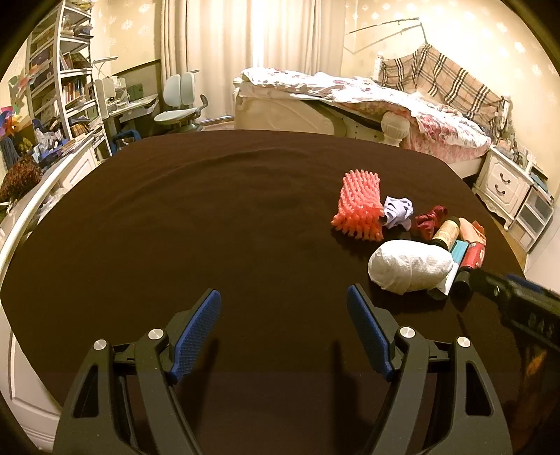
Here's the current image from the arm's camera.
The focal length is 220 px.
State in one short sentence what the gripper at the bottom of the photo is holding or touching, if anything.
The gripper isn't holding anything.
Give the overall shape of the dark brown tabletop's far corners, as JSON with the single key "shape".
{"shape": "rounded"}
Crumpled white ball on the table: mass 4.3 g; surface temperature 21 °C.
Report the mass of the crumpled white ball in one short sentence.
The crumpled white ball has a mass of 4.3 g.
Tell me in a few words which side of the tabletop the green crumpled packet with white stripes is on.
It's red, on the right side.
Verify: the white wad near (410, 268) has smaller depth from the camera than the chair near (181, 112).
Yep.
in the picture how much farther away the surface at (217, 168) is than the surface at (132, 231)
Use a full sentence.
The surface at (217, 168) is more remote from the camera than the surface at (132, 231) by 9.0 cm.
